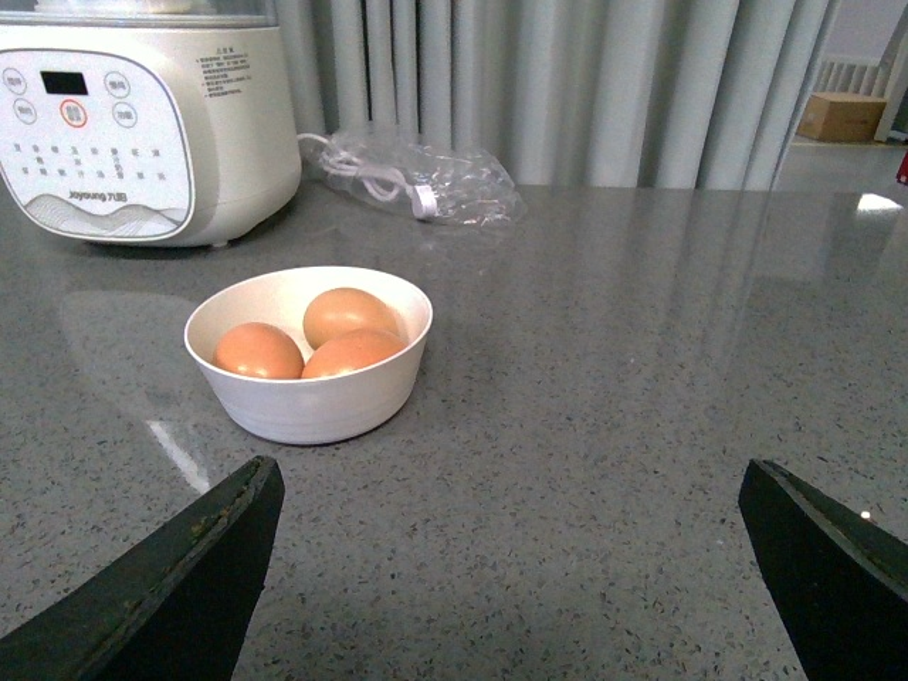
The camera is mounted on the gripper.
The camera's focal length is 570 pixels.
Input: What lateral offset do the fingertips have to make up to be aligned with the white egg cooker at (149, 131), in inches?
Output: left by 9 in
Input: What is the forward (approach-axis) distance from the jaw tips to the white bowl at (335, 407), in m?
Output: 0.12 m
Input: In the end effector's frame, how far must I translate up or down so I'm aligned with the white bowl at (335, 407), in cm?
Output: down by 7 cm
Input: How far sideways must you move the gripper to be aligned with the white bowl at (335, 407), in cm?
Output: left by 6 cm
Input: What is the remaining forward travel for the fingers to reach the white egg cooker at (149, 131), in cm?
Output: 34 cm
